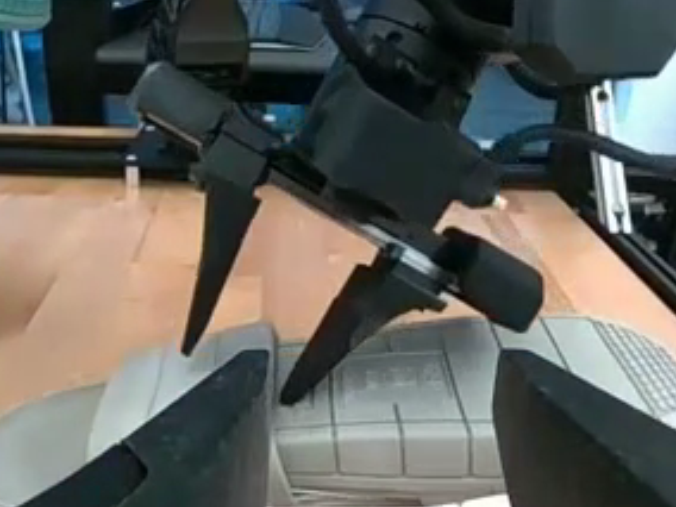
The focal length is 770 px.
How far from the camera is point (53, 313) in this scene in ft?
1.600

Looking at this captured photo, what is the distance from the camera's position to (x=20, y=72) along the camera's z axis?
1009 mm

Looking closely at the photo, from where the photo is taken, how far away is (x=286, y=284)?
0.553 meters

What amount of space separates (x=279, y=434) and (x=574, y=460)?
0.232 metres

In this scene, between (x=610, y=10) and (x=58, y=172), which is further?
(x=58, y=172)

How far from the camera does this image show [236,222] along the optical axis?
12.52 inches

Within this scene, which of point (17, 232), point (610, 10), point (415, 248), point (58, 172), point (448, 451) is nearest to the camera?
point (610, 10)

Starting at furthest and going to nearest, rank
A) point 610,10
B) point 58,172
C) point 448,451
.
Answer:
point 58,172 → point 448,451 → point 610,10

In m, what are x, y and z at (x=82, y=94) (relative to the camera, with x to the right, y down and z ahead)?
(-0.353, -0.219, 1.052)

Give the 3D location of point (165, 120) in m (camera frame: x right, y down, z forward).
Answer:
(-0.070, -0.054, 0.309)

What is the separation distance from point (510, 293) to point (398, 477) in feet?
0.308

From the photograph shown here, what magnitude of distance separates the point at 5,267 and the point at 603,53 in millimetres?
438

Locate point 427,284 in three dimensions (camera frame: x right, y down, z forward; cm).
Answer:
(3.8, 1.3, 33.4)

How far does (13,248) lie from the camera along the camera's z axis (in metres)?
0.572

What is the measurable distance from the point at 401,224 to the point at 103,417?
0.145 m

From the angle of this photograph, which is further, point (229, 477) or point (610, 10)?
point (610, 10)

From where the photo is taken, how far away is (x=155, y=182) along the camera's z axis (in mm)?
739

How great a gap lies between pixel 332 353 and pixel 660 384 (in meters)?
0.144

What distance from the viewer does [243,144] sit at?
1.030 feet

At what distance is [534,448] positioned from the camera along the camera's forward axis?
90 mm

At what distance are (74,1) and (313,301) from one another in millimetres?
676

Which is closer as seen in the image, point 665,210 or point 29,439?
point 29,439

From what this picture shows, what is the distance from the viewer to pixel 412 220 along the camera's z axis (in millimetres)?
312
